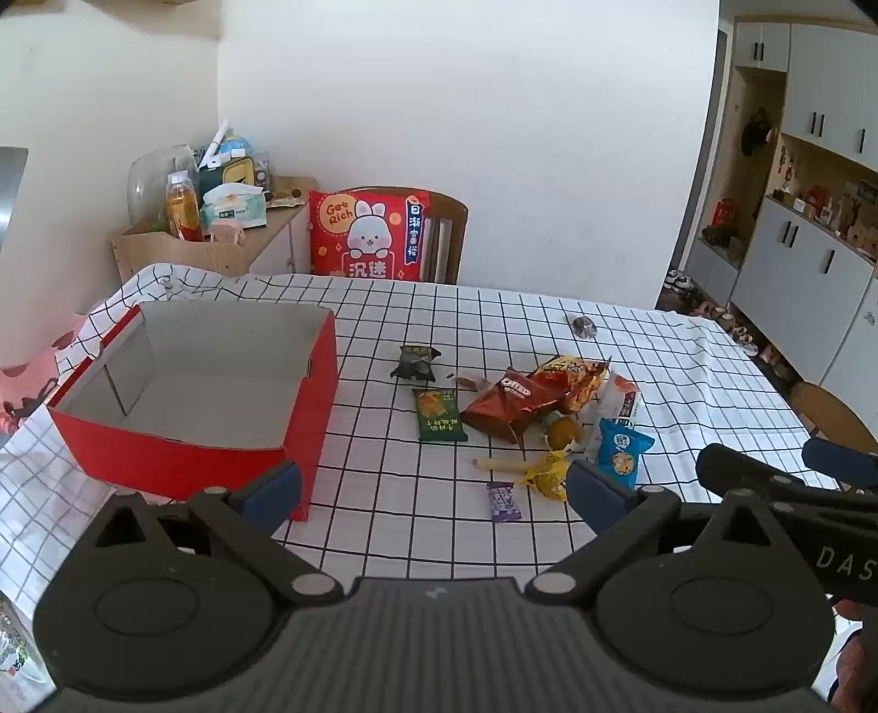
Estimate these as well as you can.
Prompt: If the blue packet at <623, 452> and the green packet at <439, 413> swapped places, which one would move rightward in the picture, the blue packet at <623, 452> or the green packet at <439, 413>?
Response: the green packet

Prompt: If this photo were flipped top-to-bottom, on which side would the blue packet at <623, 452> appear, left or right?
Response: right

